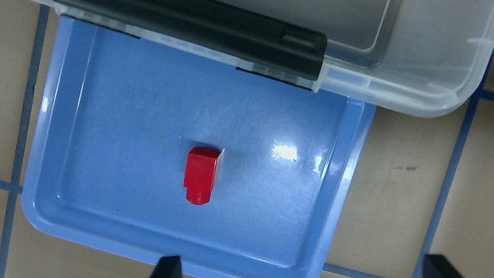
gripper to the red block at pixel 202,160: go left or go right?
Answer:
Left
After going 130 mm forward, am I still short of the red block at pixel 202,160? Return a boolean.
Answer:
True
